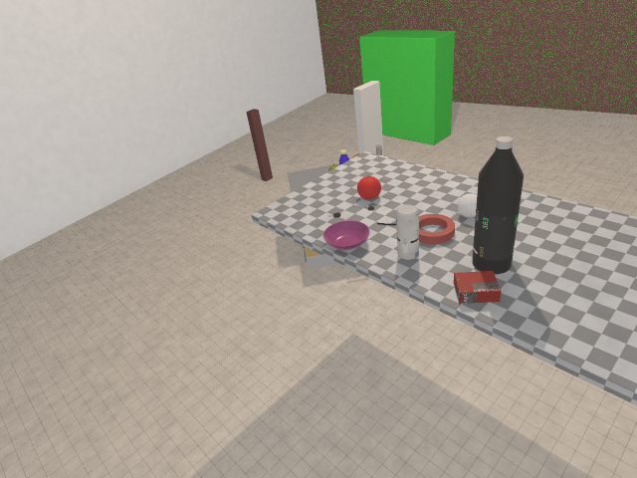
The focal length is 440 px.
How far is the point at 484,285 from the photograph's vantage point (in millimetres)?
938

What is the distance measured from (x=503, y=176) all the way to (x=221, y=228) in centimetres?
226.4

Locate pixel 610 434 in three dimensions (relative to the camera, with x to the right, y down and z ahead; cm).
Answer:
(96.1, 64.3, 143.7)

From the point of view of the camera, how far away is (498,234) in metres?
0.950

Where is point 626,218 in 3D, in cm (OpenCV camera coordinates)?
(78.9, -5.2, 111.9)

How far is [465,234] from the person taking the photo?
3.790 ft

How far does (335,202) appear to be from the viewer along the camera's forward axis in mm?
1393

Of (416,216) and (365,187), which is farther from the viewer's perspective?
(365,187)

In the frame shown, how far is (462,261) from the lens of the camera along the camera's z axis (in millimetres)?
1064

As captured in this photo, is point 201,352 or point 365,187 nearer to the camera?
point 365,187

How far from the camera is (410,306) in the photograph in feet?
6.754

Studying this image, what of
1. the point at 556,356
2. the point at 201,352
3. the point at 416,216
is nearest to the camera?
the point at 556,356

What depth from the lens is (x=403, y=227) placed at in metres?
1.043

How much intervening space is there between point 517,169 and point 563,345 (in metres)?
0.350

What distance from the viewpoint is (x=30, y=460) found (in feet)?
5.403

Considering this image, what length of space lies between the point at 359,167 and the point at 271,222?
1.425ft

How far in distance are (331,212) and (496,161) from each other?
563 mm

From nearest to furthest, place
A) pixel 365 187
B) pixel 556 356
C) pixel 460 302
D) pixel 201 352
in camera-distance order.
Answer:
pixel 556 356
pixel 460 302
pixel 365 187
pixel 201 352

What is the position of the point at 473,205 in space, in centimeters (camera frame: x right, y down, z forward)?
(41.6, -9.0, 117.5)

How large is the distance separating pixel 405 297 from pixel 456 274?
1158 mm

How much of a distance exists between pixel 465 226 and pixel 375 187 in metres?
0.296

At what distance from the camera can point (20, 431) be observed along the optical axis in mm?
1762
